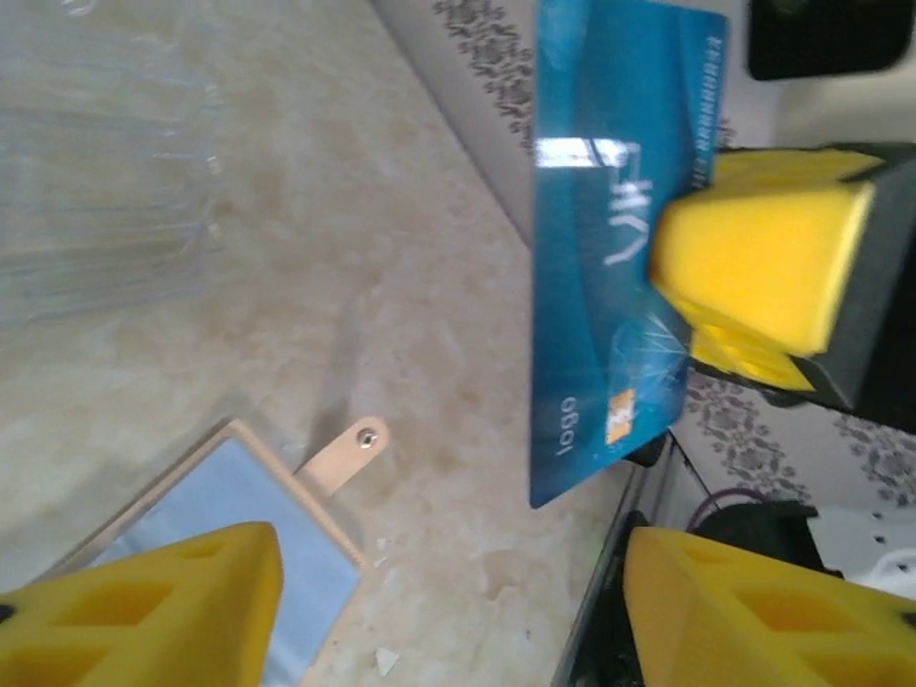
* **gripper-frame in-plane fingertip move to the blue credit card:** 2.8 cm to the right, 6.9 cm up.
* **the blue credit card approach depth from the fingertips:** 3.2 cm.
